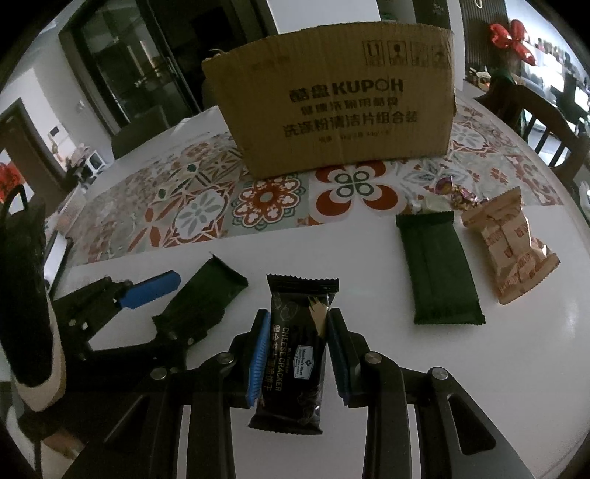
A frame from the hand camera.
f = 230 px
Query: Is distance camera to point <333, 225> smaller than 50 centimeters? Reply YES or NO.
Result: YES
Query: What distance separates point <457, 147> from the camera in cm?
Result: approximately 21.5 centimeters
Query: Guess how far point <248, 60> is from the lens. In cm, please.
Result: approximately 13.4 centimeters
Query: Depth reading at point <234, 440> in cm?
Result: approximately 11.1 centimeters
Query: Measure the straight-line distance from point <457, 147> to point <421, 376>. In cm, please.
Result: approximately 28.2 centimeters
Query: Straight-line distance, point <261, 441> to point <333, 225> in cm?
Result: approximately 17.5 centimeters
